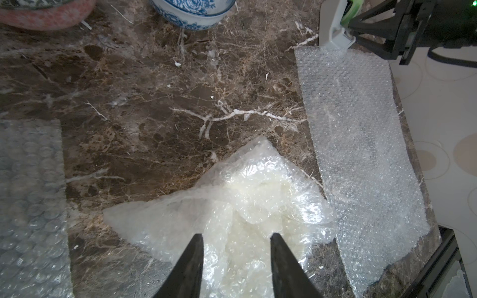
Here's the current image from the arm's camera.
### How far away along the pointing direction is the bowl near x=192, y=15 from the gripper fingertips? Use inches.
5.8 inches more.

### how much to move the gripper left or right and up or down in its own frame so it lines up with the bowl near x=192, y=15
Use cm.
It's 4.4 centimeters to the left and 12.5 centimeters up.

